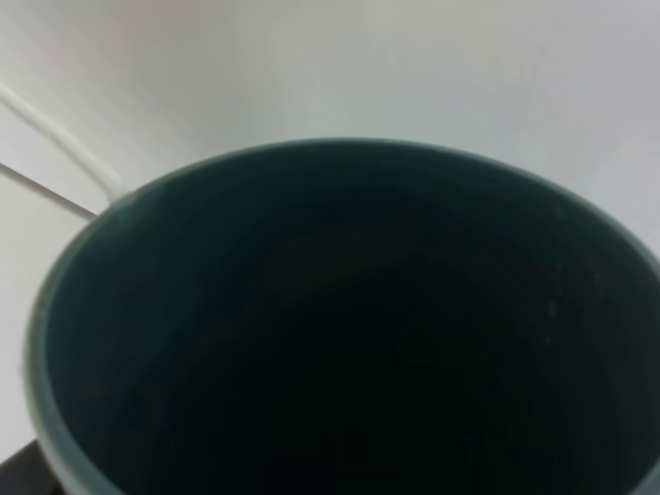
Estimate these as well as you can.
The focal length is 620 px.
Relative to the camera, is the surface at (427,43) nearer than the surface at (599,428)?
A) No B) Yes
A
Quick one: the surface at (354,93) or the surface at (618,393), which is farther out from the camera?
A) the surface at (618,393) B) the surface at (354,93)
B
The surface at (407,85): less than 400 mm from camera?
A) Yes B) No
A
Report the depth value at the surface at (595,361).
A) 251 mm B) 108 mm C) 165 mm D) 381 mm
B
